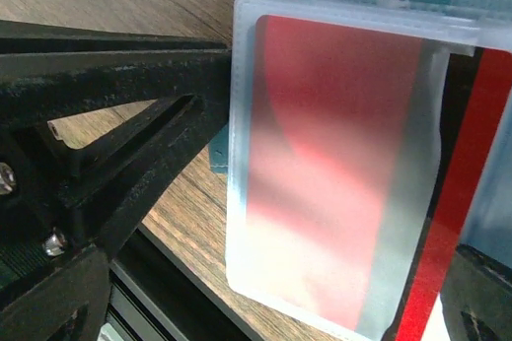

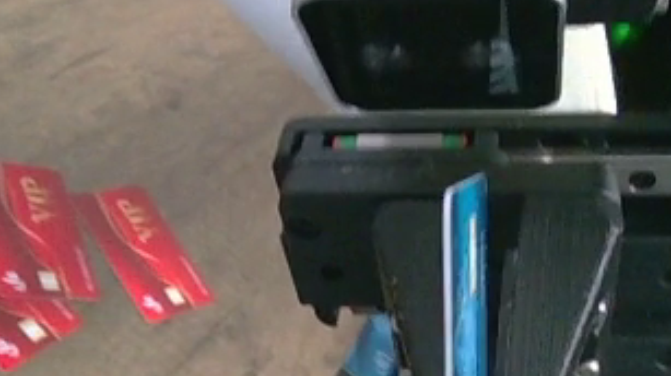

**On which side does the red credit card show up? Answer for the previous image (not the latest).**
right

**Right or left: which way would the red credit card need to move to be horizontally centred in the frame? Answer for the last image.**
right

